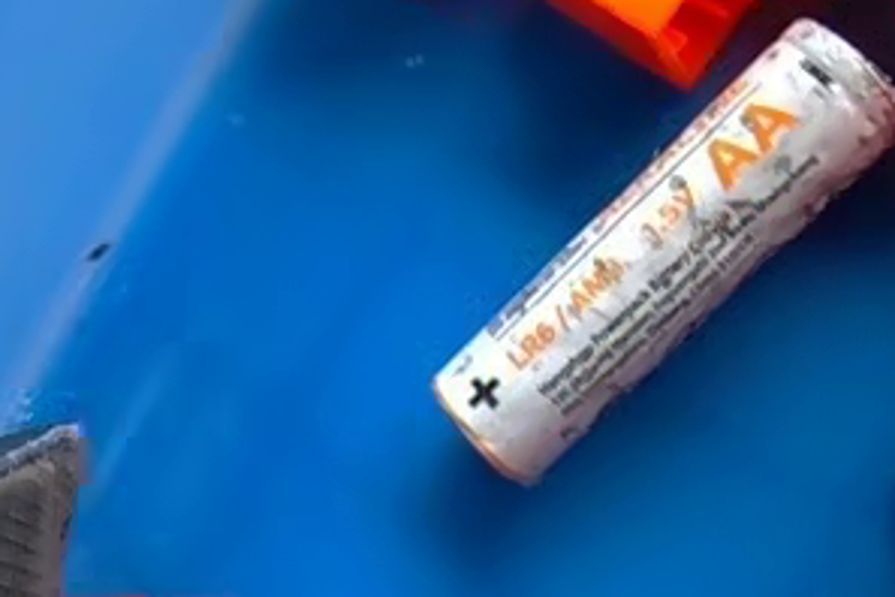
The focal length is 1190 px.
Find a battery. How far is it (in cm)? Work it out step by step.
Pixel: (815, 116)
Edges: (468, 434), (868, 64)
Apparent size = sqrt((868 - 468)^2 + (434 - 64)^2) = 545 px
Actual size ≈ 4.5 cm
Depth = focal length * actual size / apparent size = 1190 * 4.5 / 545 = 9.8 cm
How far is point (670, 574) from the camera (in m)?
0.107
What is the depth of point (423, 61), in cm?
12.4
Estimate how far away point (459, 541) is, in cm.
11.4
